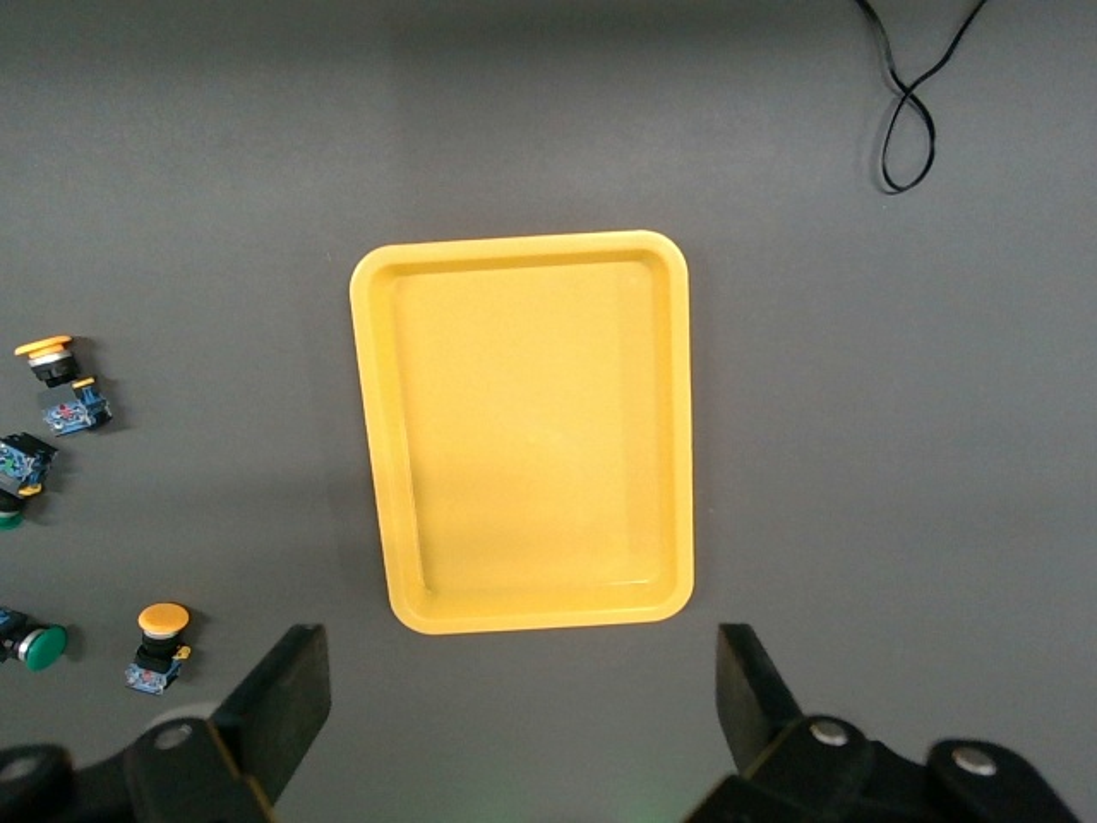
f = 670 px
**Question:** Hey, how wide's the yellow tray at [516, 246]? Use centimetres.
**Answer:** 26.5 cm

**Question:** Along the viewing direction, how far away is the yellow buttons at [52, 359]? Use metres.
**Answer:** 0.537 m

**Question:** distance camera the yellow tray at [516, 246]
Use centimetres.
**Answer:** 51.5 cm

